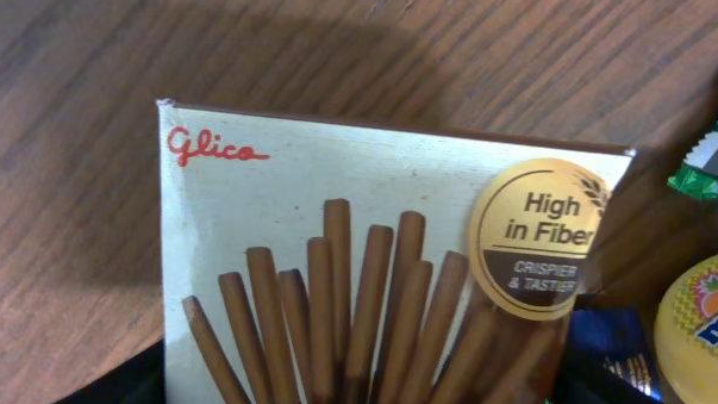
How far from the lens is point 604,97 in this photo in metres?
0.108

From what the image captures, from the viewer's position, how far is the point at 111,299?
0.403 feet

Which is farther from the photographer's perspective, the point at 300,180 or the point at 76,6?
the point at 76,6

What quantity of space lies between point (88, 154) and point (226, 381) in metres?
0.086

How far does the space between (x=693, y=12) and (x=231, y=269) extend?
0.435 ft

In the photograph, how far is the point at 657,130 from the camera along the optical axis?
0.109 m

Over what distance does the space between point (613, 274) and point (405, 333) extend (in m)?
0.091

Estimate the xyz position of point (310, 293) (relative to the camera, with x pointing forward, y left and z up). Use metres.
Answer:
(0.063, 0.008, -0.015)

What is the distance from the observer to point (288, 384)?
0.064 m

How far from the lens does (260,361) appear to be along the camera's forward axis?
6.5cm

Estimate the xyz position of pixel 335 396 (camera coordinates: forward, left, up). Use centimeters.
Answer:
(6.4, 0.4, -3.2)

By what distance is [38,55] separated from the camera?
10.7 centimetres

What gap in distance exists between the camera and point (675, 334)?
99 mm

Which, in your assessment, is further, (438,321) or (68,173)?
(68,173)

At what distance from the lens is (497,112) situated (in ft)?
0.358

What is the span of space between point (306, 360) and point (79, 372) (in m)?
0.111

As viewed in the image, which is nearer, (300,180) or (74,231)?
(300,180)

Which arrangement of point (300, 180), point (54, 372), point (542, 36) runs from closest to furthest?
1. point (300, 180)
2. point (542, 36)
3. point (54, 372)

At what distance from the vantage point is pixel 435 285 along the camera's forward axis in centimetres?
6.2

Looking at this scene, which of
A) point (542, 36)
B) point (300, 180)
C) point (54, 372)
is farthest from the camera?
point (54, 372)

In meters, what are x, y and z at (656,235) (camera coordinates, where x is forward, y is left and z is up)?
(0.116, -0.090, -0.010)

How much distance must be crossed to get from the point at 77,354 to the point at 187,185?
10.8 cm

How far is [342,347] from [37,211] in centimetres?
11.2
